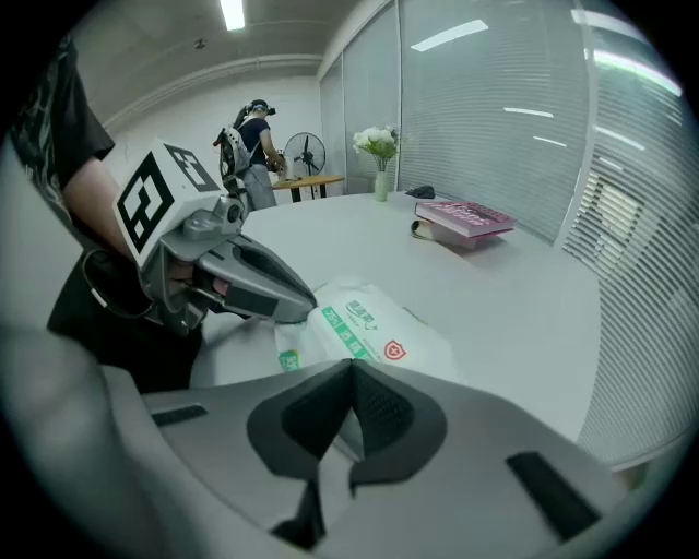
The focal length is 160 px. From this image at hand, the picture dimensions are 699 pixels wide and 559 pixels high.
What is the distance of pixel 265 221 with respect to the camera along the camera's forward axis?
1.775 feet

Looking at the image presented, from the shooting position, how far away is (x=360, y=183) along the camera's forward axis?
173.4cm

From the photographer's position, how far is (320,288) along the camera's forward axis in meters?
0.184

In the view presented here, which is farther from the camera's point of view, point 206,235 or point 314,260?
point 314,260

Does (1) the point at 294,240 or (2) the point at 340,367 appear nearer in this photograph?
(2) the point at 340,367

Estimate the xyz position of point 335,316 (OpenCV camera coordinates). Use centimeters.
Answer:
(-1.4, 3.2, 14.3)

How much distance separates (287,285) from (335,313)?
0.167 feet

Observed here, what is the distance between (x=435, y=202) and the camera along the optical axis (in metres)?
0.368

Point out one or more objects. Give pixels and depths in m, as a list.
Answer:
- pack [377, 328]: 0.132 m

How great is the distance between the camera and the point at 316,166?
250.9 cm

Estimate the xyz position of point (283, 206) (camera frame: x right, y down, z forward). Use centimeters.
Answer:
(-31.5, -33.3, 69.2)

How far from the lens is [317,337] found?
13.0 cm

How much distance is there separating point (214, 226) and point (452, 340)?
267 millimetres

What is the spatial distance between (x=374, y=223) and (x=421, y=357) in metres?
0.415

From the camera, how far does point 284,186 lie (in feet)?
4.997

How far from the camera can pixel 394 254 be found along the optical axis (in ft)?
1.052

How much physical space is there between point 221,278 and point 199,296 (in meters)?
0.051
